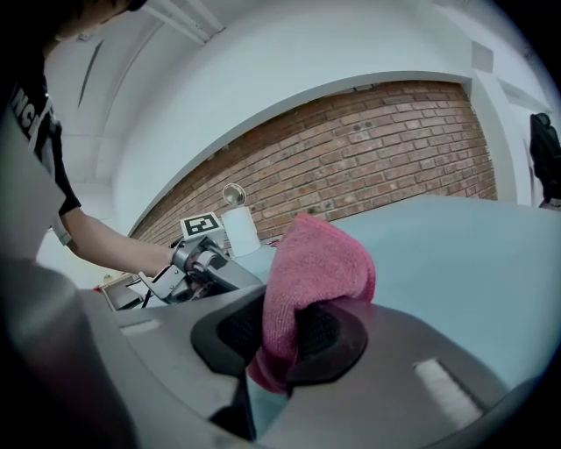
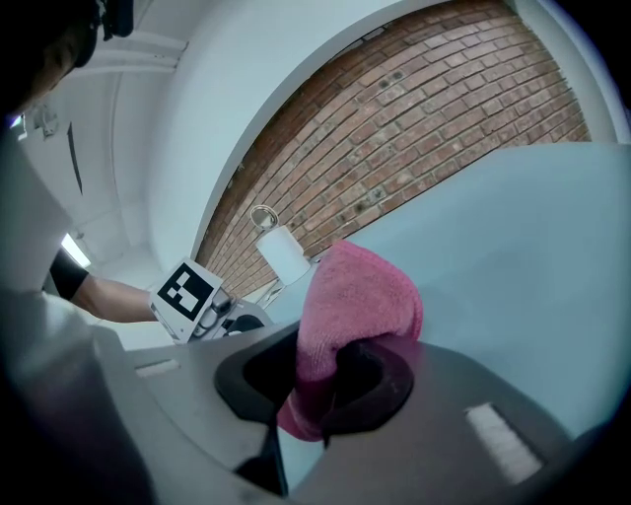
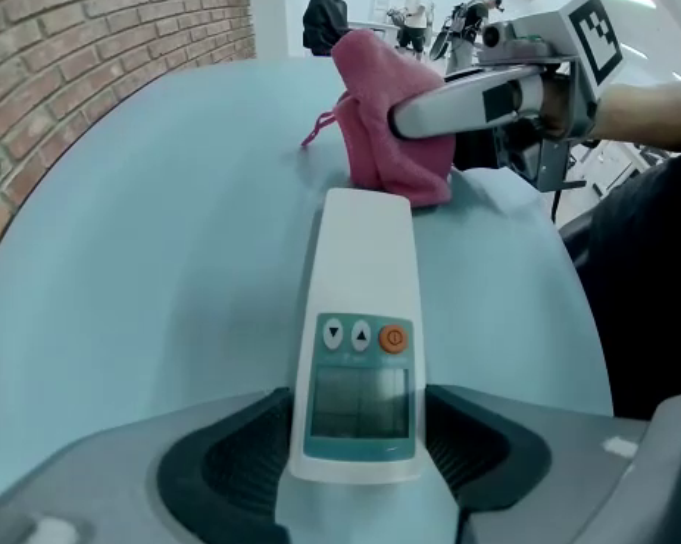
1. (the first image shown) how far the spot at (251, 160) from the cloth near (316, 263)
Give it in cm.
81.5 cm
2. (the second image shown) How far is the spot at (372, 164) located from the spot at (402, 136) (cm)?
15.8 cm
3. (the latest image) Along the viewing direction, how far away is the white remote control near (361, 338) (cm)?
9.9 cm
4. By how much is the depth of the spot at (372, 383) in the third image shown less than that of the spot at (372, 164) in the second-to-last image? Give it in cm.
42.5 cm
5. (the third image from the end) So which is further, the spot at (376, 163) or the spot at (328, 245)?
the spot at (376, 163)
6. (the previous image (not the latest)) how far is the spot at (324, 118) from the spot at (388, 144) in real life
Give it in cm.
28.3 cm
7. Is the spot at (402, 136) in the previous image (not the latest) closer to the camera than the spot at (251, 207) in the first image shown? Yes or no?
yes
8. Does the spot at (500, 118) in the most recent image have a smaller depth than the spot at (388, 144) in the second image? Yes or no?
yes
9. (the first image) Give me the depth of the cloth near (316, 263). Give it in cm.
8.5 cm
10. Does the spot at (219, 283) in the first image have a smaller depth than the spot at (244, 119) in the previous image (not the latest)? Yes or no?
yes
